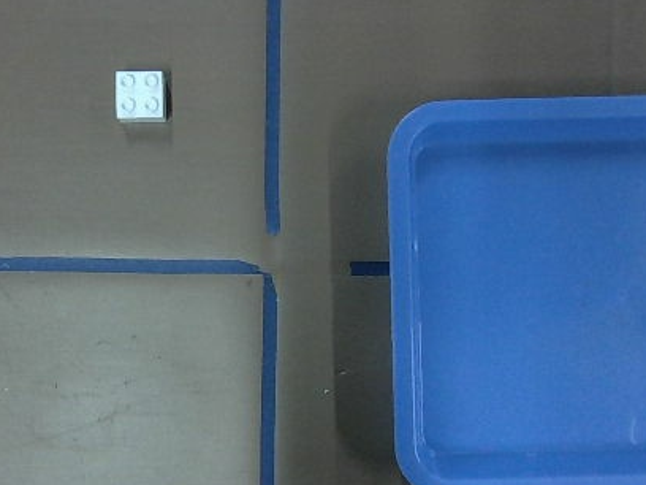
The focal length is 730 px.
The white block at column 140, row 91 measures 3.4 centimeters across.
